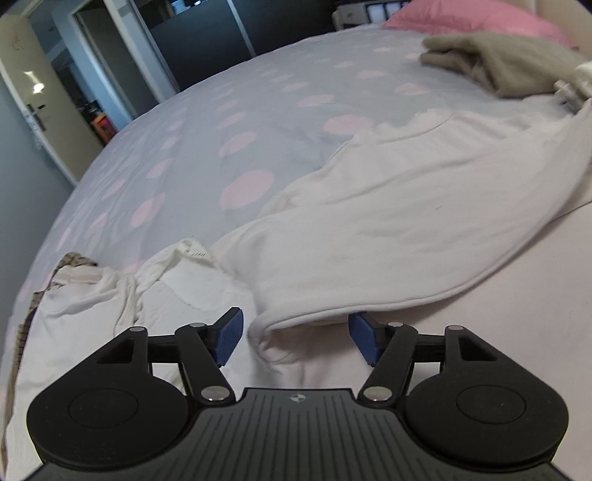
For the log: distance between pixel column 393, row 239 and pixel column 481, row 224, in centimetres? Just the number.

8.0

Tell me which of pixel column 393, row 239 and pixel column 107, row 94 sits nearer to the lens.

pixel column 393, row 239

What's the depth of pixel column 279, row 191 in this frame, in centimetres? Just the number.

30.5

